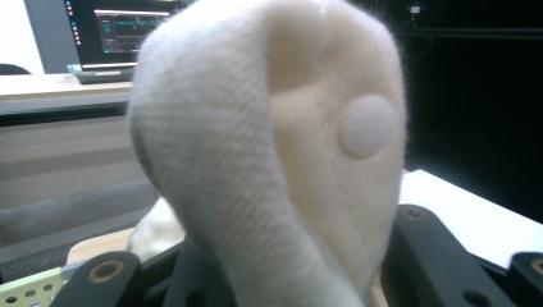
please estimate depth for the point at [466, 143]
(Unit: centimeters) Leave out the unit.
110.7
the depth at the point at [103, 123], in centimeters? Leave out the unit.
126.4
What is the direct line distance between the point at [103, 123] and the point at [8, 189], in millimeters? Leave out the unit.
454
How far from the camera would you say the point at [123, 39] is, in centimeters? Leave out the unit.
140.3
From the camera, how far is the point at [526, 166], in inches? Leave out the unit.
34.8
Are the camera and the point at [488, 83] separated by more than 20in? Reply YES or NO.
YES
